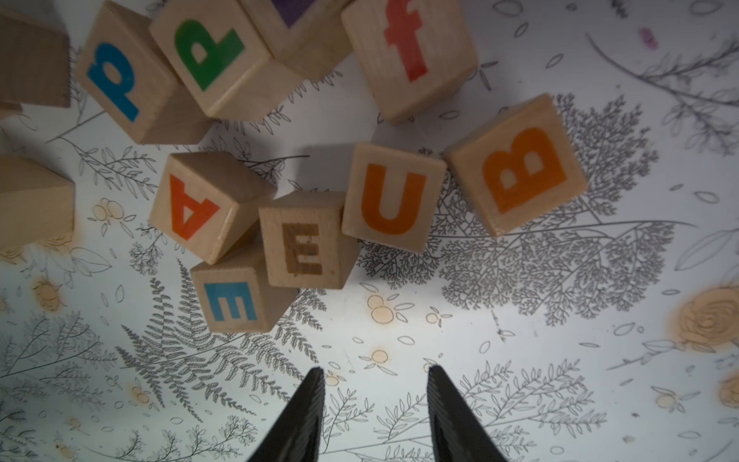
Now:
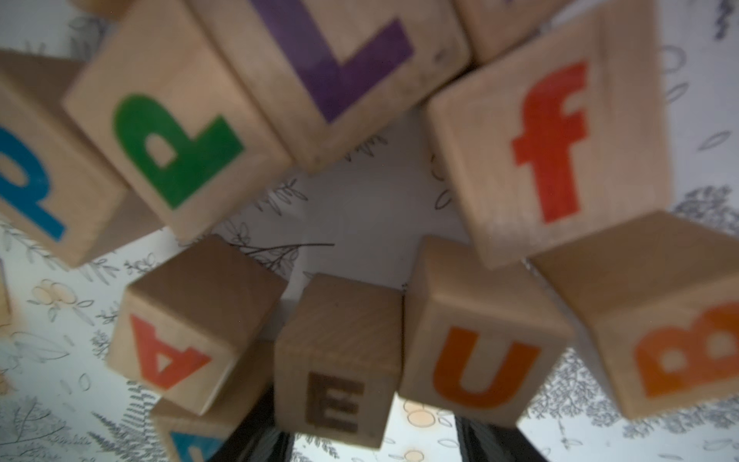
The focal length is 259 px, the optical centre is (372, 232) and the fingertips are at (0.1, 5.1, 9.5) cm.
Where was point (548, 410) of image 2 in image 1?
[482, 299]
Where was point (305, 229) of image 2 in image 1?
[289, 145]
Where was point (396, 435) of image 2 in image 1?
[363, 334]
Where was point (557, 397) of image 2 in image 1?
[487, 286]
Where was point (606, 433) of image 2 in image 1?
[531, 322]
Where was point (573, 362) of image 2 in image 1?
[493, 250]
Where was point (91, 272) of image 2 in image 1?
[137, 189]
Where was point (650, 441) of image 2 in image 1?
[569, 328]
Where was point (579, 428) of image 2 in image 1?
[509, 317]
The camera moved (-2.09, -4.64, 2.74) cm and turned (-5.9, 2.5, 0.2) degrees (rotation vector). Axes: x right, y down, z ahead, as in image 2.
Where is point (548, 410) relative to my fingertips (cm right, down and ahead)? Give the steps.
In image 1: (482, 299)
Lens distortion: small
Corrected for the turn = (482, 299) rotated by (5.9, -2.5, -0.2) degrees = (467, 270)
Parallax in y = 270 - 410 = -140 px
Pixels from centre = 270 - 232 = 38 px
Depth = (focal length · move down - pixels from centre · move ahead) / parallax = (259 · (-4.64) - 38 · 2.74) / (-140) = (-1201.76 - 104.12) / (-140) = -1305.88 / (-140) = 9.3 cm
Right of the camera ≈ 6.3 cm
Down from the camera ≈ 6.0 cm
Offset = (right, down, depth) - fingertips = (6.3, 6.0, 9.3) - (0.1, 5.1, 9.5) = (6.2, 0.9, -0.2) cm
Between the fingers? no
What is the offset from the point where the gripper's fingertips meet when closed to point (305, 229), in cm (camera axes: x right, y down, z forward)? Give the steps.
In image 1: (289, 145)
Lens distortion: small
Corrected for the turn = (289, 145) rotated by (5.9, -2.5, -0.2) degrees = (272, 113)
Parallax in y = 113 - 229 = -116 px
Pixels from centre = 113 - 232 = -119 px
Depth = (focal length · move down - pixels from centre · move ahead) / parallax = (259 · (-4.64) - (-119) · 2.74) / (-116) = (-1201.76 - (-326.06)) / (-116) = -875.7 / (-116) = 7.5 cm
Right of the camera = (x - centre x) · depth / focal length = (305 - 372) · 7.5 / 259 = -1.9 cm
Down from the camera = (y - centre y) · depth / focal length = (229 - 232) · 7.5 / 259 = -0.1 cm
Offset = (right, down, depth) - fingertips = (-1.9, -0.1, 7.5) - (0.1, 5.1, 9.5) = (-2.0, -5.2, -2.0) cm
Between the fingers? no
